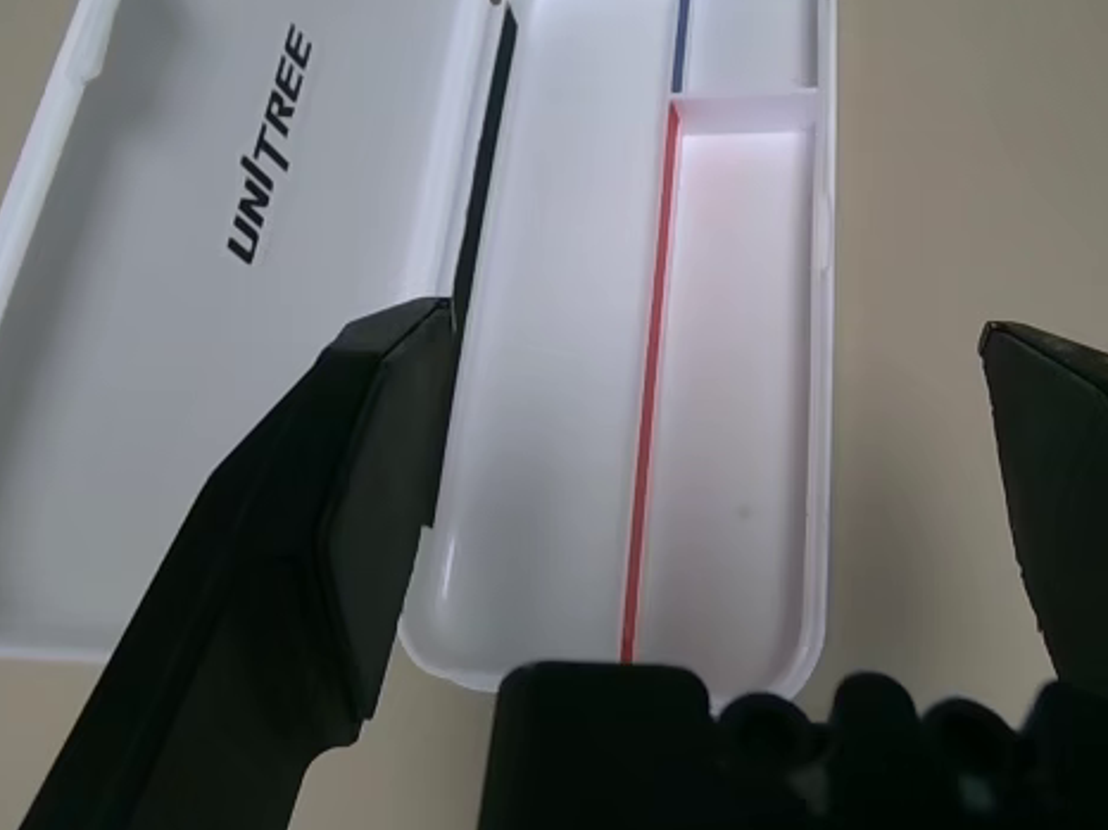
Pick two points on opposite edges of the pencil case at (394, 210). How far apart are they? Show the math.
Real size ~ 15.6 cm
Edges: (12, 185), (831, 239)
Size in the image = sqrt((831 - 12)**2 + (239 - 185)**2) = 821 px
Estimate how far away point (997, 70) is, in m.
0.229
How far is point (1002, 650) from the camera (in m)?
0.179
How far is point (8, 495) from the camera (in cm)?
13.9
